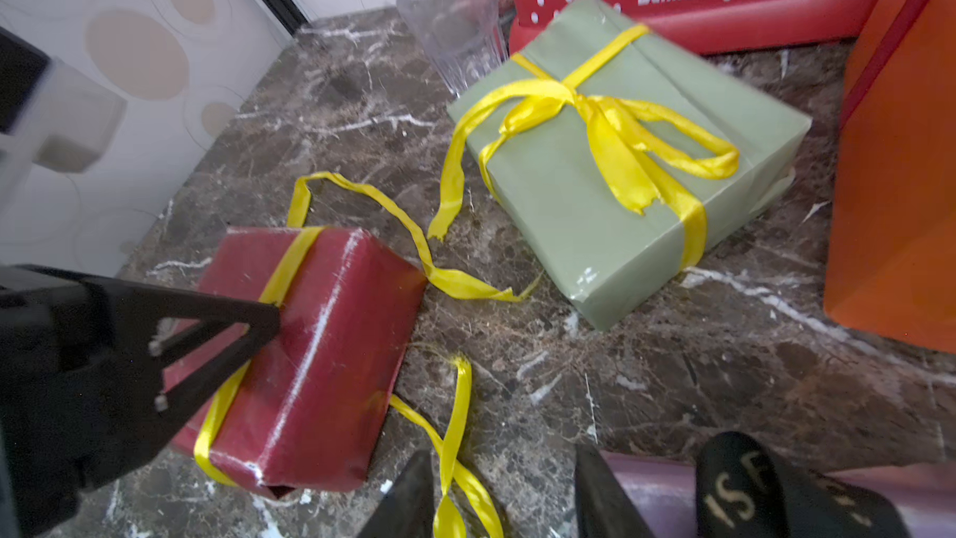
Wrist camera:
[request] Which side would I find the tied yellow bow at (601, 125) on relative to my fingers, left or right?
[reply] Right, no doubt.
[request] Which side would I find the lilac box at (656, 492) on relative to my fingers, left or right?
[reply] Right, no doubt.
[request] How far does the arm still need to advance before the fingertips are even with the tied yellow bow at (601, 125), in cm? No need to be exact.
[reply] 13 cm forward.
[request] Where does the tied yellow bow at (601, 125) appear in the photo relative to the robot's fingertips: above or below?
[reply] In the photo, the tied yellow bow at (601, 125) is above the robot's fingertips.
